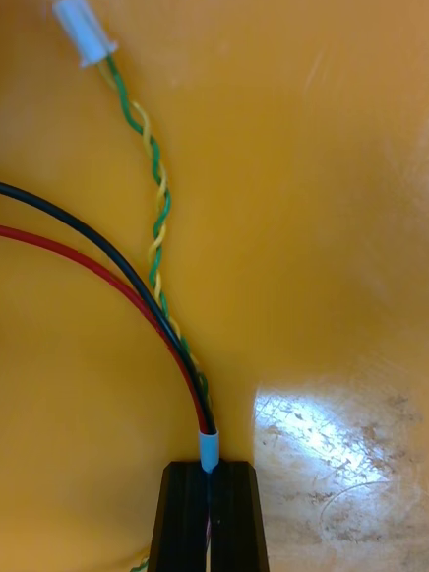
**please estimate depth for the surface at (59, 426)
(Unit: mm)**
Approximately 95 millimeters.

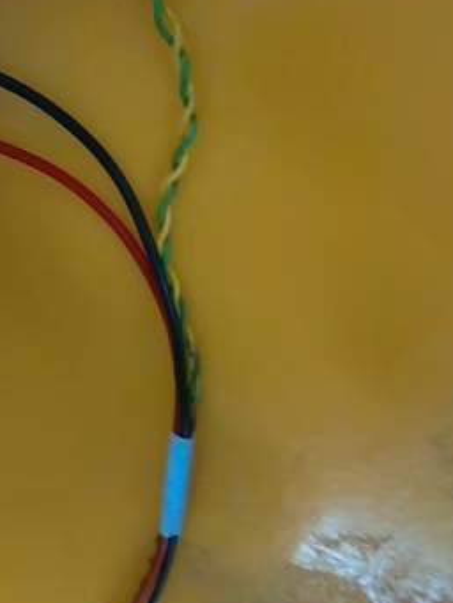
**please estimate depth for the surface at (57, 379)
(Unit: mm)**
Approximately 130 millimeters.

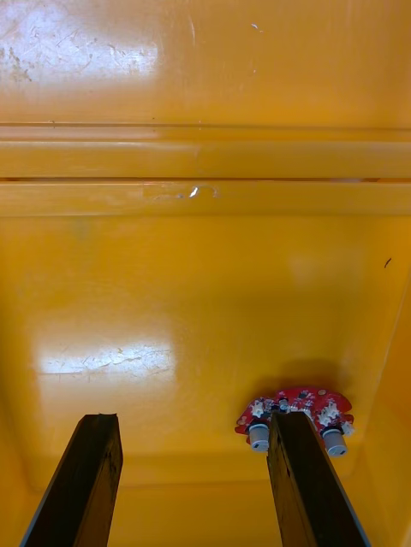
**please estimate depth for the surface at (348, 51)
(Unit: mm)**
Approximately 180 millimeters.

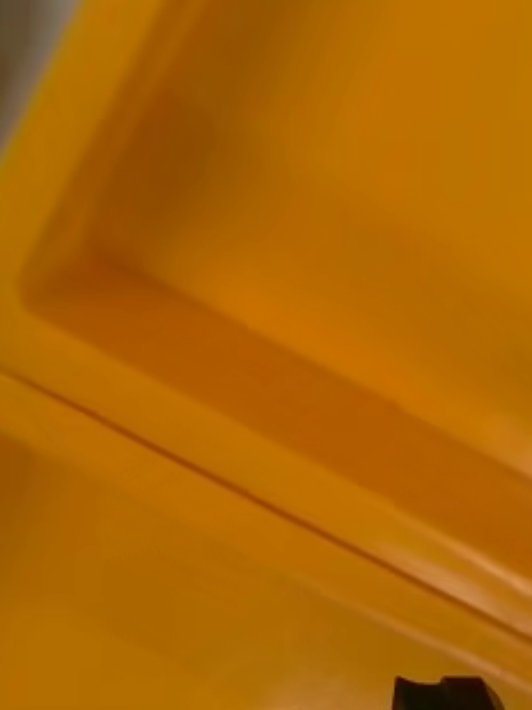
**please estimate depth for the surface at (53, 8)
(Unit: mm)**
Approximately 250 millimeters.

